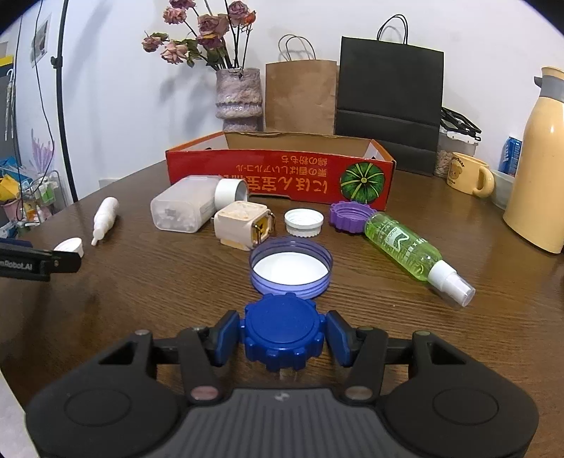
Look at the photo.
**For this image, determine the depth of the spot at (303,31). [centimetres]**
approximately 54.5 cm

**For this image, determine the depth of the spot at (130,181). [centimetres]**
approximately 47.9 cm

**For this image, determine the depth of the spot at (114,253). [centimetres]**
approximately 24.2 cm

**For this image, determine the depth of the spot at (499,342). [centimetres]**
approximately 14.8 cm

**For this image, determine the depth of the spot at (327,360). [centimetres]**
approximately 13.8 cm

**For this image, determine the depth of the spot at (470,68). [centimetres]**
approximately 44.3 cm

